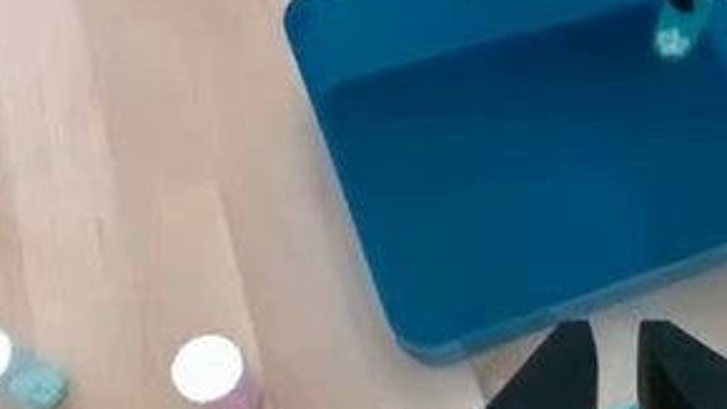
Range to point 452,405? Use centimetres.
approximately 37 cm

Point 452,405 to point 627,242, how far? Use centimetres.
approximately 13 cm

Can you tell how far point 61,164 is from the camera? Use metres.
approximately 0.44 m

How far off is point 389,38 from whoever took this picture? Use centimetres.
approximately 44 cm

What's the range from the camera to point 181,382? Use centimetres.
approximately 33 cm

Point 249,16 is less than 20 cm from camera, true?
no

